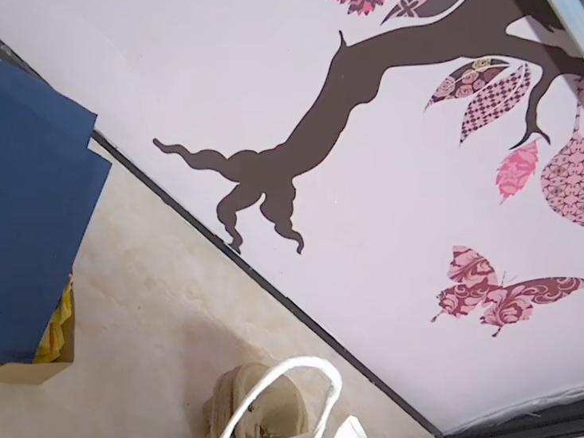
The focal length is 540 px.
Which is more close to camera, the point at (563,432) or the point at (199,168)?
The point at (199,168) is closest.

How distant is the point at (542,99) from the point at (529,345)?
About 0.391 m.

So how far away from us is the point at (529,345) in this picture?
Approximately 0.892 m.

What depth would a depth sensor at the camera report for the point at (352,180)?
Depth: 0.711 m.

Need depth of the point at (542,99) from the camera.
I'd say 0.643 m.

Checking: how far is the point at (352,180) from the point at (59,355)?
It's about 0.423 m.

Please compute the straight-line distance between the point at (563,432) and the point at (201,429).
0.639 m or so.

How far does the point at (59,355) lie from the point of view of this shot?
I'd say 0.406 m.

